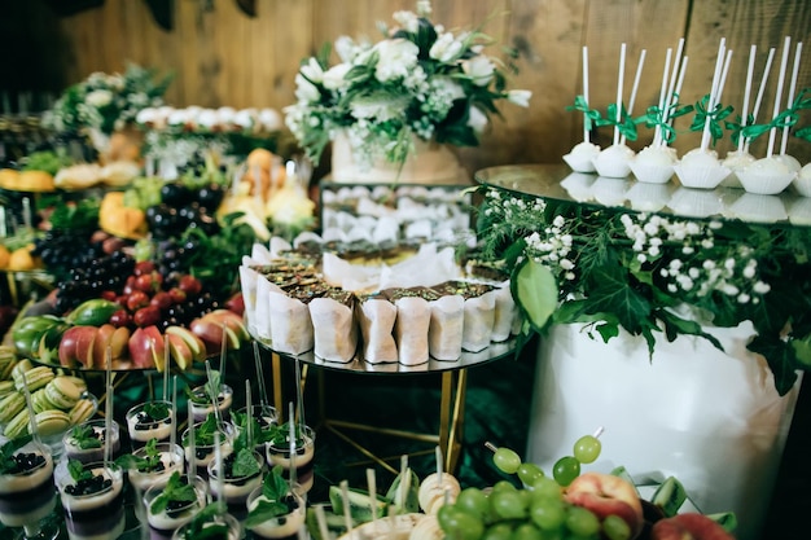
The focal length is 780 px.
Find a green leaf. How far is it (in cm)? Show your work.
Position in the image: (535, 293)
Opposite edges: (529, 259), (542, 328)
Apparent size = √((542 - 529)² + (328 - 259)²) = 70 px
Real size ≈ 7.2 cm
Distance = focal length × real size / apparent size = 780 × 7.2 / 70 = 80.2 cm
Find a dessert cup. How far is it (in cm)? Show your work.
Position in the image: (297, 460)
Opposite edges: (288, 437), (306, 491)
Apparent size = √((306 - 288)² + (491 - 437)²) = 57 px
Real size ≈ 6.1 cm
Distance = focal length × real size / apparent size = 780 × 6.1 / 57 = 83.5 cm
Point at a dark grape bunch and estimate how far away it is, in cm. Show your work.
Position in the image: (92, 279)
Opposite edges: (56, 299), (130, 257)
Apparent size = √((130 - 56)² + (299 - 257)²) = 85 px
Real size ≈ 12.1 cm
Distance = focal length × real size / apparent size = 780 × 12.1 / 85 = 111.0 cm
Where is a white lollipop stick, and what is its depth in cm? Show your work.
Position in the image: (779, 93)
Opposite edges: (768, 157), (788, 36)
Apparent size = √((788 - 768)² + (157 - 36)²) = 123 px
Real size ≈ 13.3 cm
Distance = focal length × real size / apparent size = 780 × 13.3 / 123 = 84.3 cm
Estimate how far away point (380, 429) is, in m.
1.19
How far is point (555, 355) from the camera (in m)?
0.96
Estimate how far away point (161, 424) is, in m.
0.86
